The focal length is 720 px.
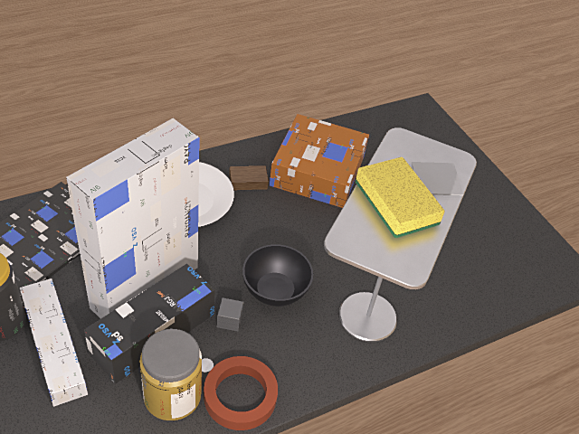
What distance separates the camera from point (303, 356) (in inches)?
44.98

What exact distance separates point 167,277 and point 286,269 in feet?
0.71

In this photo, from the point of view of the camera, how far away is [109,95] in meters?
2.85

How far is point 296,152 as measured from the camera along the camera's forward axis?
1372 millimetres

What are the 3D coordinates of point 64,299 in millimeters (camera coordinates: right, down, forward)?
(-365, 134, 1169)

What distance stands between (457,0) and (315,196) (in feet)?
8.54

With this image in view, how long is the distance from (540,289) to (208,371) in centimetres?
61.0

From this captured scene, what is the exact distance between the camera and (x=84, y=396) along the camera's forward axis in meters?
1.06

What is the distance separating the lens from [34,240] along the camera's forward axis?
1.23 metres

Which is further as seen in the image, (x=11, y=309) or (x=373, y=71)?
(x=373, y=71)

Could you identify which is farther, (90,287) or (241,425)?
(90,287)

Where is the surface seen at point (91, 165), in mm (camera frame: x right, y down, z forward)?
(-264, -69, 960)

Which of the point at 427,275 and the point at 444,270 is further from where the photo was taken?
the point at 444,270

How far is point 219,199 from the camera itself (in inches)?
52.78

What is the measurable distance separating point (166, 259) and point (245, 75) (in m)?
2.00

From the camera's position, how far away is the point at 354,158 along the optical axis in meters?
1.38

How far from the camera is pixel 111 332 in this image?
3.468 ft
